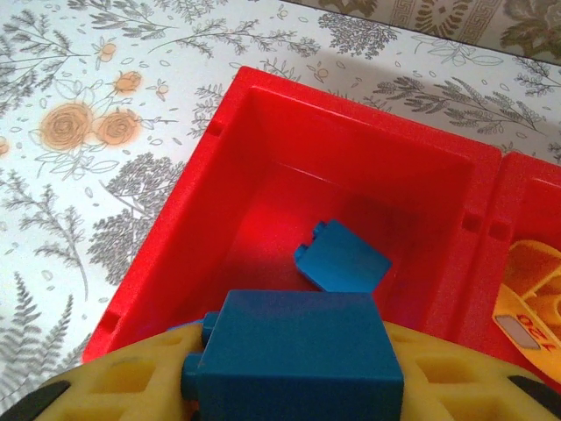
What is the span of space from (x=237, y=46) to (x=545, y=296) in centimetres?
25.0

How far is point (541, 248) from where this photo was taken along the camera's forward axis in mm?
163

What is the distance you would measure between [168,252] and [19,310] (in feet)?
0.487

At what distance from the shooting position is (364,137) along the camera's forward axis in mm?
154

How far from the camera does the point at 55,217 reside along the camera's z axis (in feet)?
0.761

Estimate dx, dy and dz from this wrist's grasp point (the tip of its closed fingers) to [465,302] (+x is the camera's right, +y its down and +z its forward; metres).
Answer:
(0.064, -0.003, 0.029)

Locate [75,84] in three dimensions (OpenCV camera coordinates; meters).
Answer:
(-0.161, -0.098, 0.263)

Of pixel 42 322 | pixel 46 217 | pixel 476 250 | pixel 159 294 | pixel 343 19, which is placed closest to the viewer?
pixel 476 250

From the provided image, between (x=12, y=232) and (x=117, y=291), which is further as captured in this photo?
(x=12, y=232)

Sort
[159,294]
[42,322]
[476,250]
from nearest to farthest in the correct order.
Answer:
[476,250]
[159,294]
[42,322]

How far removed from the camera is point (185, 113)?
0.810ft

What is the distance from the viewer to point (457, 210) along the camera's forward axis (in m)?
0.136

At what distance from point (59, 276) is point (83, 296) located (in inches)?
0.91

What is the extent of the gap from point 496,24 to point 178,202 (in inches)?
9.91

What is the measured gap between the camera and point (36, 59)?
27.4 centimetres

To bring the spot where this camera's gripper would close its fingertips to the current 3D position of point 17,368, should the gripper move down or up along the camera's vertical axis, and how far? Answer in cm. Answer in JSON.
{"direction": "down", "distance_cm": 6.0}

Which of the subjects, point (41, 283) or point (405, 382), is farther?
point (41, 283)

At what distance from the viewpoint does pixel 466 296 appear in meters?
0.122

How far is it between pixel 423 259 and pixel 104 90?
252 mm

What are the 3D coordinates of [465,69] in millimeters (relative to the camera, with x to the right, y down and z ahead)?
(128, -99, 238)

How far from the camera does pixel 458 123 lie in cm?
22.7

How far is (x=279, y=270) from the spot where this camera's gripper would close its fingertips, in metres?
0.112

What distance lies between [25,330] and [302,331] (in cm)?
21.8

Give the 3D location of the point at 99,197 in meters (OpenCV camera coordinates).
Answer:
(-0.126, -0.009, 0.233)

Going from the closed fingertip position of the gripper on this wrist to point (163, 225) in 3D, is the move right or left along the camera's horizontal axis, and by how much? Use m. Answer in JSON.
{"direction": "left", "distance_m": 0.050}

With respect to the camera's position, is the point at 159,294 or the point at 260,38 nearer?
the point at 159,294

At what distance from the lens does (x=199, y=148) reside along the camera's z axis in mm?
148
